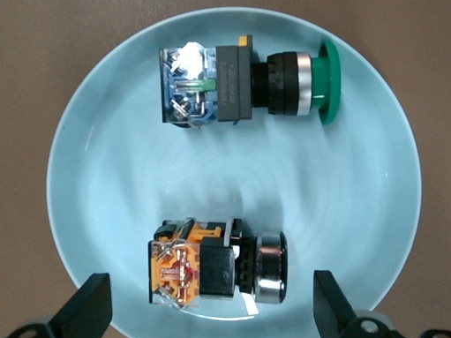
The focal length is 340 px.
Question: Should the pale blue plate located at 108,155 be moved right or left so that it lands in the horizontal middle of the photo?
Answer: Right

Question: Which sideways direction should the gripper take to stay clear of the green-capped switch located at 242,84?
Answer: Left

Question: To get to the green-capped switch located at 242,84, what vertical direction in the photo does the orange switch located at 216,262 need to move in?
Answer: Up

